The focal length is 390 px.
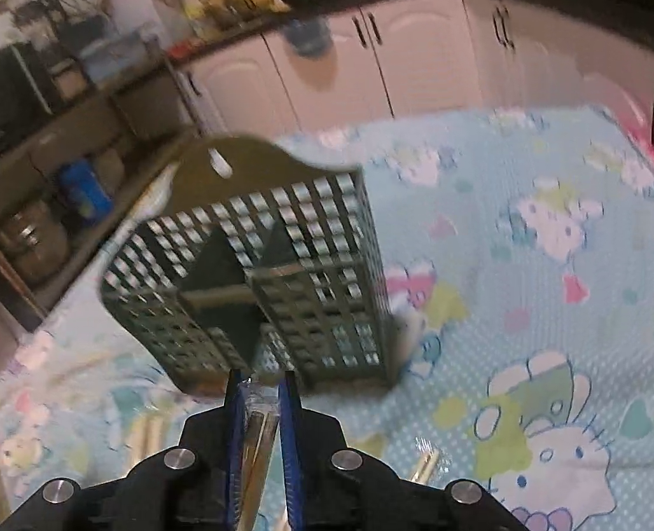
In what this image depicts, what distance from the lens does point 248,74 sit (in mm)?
1491

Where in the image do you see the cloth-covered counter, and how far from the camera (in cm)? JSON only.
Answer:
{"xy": [551, 264], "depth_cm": 28.4}

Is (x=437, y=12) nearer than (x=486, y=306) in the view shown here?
No

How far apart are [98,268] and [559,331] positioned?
0.560 m

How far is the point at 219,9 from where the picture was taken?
157.7 cm

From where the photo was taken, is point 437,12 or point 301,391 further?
point 437,12

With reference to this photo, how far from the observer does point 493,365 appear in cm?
23.1

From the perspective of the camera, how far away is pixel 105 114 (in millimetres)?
1511

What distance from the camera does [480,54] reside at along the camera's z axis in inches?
50.40

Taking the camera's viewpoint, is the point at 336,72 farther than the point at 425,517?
Yes

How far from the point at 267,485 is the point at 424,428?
0.334 feet

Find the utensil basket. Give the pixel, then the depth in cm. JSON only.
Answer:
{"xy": [265, 289], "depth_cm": 20.8}

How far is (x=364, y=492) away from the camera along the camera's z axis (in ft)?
0.221

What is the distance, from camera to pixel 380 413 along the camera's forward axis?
23.1 centimetres

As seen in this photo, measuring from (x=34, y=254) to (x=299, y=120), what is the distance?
1212 mm

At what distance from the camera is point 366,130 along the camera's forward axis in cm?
57.7

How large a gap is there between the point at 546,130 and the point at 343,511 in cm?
53.8

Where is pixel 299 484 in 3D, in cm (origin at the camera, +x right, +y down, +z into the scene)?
(-0.4, 4.5, 7.1)

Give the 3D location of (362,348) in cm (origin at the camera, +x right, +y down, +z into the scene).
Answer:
(2.2, 5.0, 23.3)
